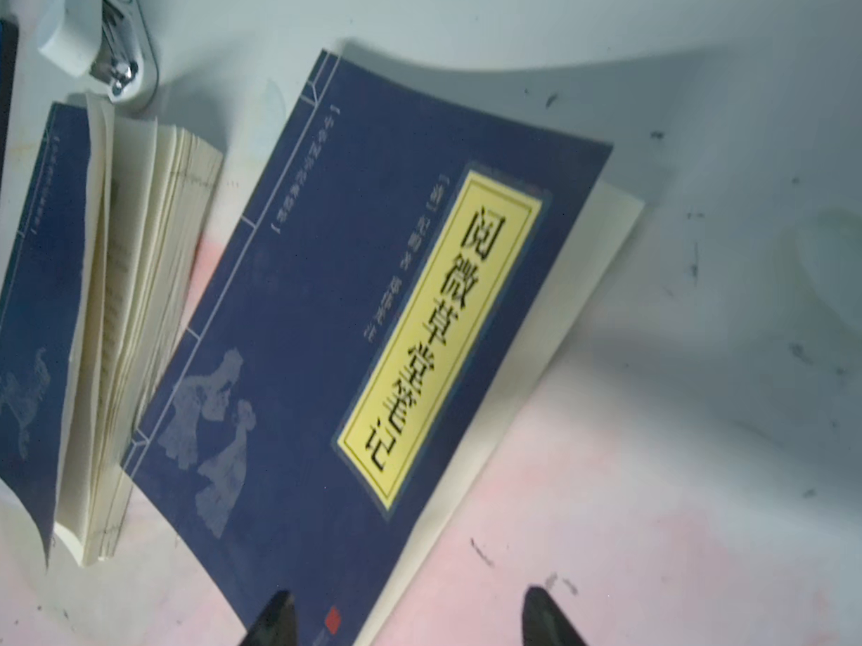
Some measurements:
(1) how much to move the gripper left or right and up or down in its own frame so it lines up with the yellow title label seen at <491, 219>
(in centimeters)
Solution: right by 2.9 cm, then up by 5.3 cm
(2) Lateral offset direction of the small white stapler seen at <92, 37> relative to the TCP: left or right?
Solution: left
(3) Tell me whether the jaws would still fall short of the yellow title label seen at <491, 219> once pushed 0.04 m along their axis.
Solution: yep
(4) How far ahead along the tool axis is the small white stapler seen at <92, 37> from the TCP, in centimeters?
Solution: 17.7 cm
